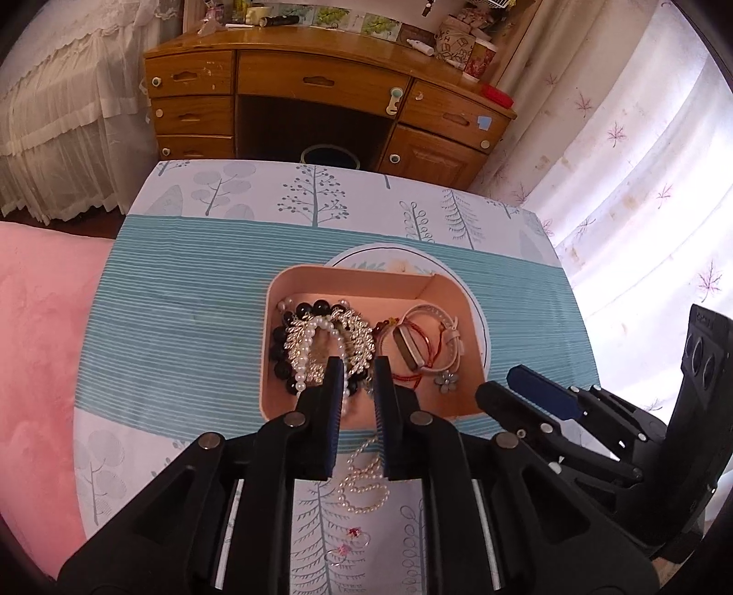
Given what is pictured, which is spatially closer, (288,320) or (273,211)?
(288,320)

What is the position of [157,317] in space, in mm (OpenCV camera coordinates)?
(-186, 27, 211)

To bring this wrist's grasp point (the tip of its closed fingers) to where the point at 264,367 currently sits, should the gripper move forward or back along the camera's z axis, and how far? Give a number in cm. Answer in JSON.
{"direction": "forward", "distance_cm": 4.9}

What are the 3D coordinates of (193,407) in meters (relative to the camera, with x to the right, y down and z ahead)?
(-0.135, 0.097, 0.186)

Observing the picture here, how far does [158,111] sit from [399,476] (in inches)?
42.05

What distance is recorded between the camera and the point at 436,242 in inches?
13.55

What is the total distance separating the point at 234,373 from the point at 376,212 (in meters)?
0.25

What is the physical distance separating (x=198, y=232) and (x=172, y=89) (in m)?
0.74

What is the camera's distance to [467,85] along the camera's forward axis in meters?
0.67

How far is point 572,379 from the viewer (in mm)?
296

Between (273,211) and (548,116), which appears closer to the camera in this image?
(273,211)

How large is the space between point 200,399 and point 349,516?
15.4cm

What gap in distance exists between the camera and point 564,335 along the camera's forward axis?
0.33 m

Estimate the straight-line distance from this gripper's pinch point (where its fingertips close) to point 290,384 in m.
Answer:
0.10

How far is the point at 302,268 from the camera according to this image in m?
0.23

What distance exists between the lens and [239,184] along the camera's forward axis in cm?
31.3

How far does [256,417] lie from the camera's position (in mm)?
198

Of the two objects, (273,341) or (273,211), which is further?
(273,211)

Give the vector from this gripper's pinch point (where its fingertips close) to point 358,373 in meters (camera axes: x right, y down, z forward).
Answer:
(-0.001, 0.034, 0.090)

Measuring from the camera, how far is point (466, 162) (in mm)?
846

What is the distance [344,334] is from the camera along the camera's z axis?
0.761 feet

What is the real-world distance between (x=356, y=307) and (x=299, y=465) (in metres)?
0.20

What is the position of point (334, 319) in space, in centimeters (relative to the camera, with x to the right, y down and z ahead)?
(-2.1, 2.6, 23.7)

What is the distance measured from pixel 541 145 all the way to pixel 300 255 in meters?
0.73

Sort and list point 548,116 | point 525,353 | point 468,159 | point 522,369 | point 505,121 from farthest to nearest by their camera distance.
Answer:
point 468,159 → point 505,121 → point 548,116 → point 525,353 → point 522,369

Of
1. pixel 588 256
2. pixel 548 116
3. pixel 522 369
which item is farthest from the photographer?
pixel 548 116

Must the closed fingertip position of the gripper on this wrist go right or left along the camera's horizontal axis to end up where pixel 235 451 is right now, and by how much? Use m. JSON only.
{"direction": "left", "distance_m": 0.036}
